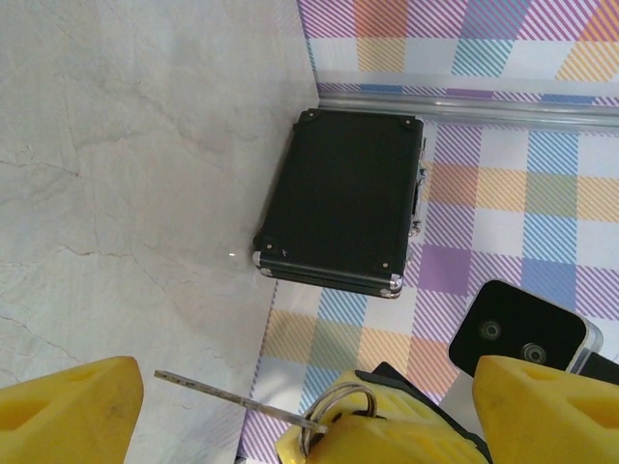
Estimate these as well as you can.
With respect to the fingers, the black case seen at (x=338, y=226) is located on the right.
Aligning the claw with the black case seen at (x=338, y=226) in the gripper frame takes 0.048 metres right and 0.150 metres down.
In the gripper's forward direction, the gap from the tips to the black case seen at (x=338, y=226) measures 0.408 metres.
